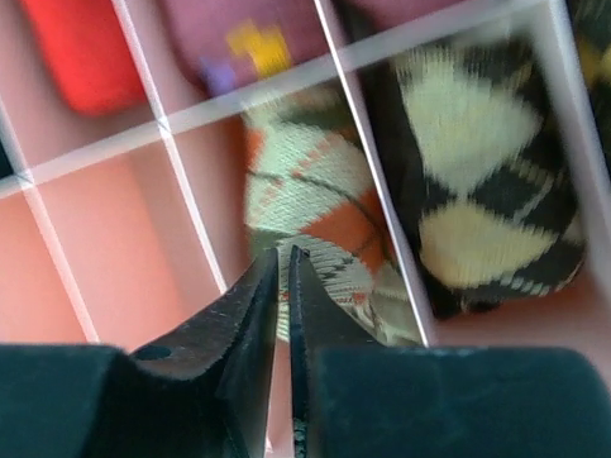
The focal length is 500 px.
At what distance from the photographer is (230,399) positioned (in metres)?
0.08

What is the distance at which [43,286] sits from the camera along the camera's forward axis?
0.787ft

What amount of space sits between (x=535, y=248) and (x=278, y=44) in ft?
0.34

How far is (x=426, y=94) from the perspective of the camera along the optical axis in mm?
153

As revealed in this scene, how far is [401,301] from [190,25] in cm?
11.7

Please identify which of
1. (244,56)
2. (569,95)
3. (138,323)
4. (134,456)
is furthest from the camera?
(138,323)

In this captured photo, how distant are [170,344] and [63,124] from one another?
0.503 feet

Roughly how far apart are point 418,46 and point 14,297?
0.662 ft

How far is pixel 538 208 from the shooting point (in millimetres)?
154

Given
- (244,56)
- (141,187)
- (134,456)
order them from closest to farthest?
(134,456) → (244,56) → (141,187)

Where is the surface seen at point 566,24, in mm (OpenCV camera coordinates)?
(75, -59, 139)

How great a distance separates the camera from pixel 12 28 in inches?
7.31

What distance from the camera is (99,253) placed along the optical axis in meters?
0.20

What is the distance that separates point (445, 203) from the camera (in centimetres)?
15.8

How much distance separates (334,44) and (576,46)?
0.227ft

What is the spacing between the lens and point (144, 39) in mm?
158

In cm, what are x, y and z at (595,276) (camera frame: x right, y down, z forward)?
(9.6, 1.6, 16.5)

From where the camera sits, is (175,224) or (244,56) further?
(175,224)

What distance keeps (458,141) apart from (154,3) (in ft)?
0.36

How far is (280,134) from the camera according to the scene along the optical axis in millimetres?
165

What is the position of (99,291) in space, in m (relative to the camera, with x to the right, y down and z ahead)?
(-0.082, 0.025, 0.197)

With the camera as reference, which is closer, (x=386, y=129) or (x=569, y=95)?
(x=569, y=95)

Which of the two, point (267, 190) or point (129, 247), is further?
point (129, 247)
